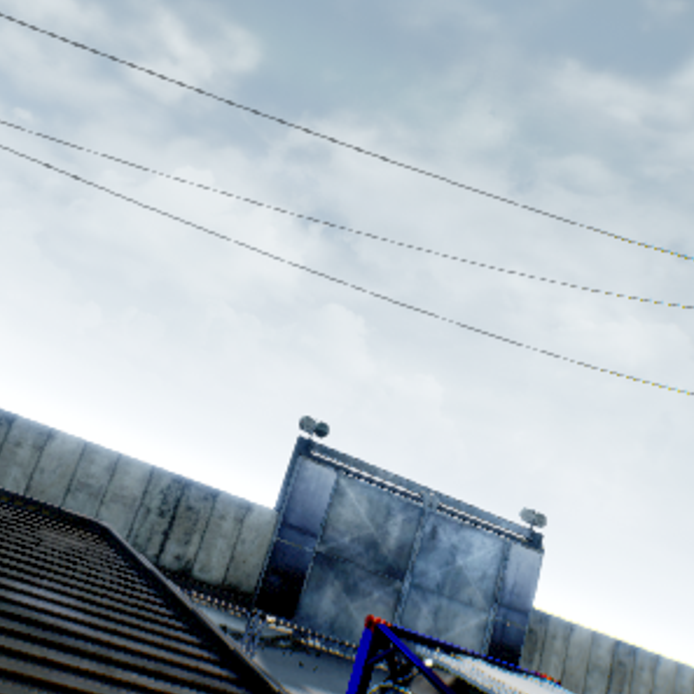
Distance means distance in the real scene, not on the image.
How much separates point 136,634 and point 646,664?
35.7m

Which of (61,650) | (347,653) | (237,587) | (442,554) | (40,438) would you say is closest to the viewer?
(61,650)

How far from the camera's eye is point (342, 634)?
28484 mm

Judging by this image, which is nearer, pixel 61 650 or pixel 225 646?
pixel 61 650

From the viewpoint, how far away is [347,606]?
93.6 feet

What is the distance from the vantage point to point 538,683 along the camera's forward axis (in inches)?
398

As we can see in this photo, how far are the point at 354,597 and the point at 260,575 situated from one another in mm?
3796

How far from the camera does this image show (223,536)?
26.3m

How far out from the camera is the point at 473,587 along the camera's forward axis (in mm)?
31350

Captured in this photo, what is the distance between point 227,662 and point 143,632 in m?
0.55

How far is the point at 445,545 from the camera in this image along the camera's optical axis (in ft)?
101

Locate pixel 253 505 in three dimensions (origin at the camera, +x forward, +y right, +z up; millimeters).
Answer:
(26892, -3448, -5304)

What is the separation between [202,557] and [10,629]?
23060 millimetres

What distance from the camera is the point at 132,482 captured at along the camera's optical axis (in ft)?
81.2

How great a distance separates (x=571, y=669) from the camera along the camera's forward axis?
33.9 meters

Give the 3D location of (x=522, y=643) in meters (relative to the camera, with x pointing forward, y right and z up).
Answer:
(32.30, 6.39, -11.07)

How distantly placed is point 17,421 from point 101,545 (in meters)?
17.3

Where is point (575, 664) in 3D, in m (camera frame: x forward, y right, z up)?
(34.04, 8.78, -12.33)

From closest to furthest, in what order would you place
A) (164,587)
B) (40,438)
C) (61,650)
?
(61,650) → (164,587) → (40,438)

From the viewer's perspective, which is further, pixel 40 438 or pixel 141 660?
pixel 40 438

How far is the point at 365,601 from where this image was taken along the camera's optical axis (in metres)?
29.0

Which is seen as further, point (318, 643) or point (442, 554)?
point (442, 554)

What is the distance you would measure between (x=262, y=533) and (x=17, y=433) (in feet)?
29.9
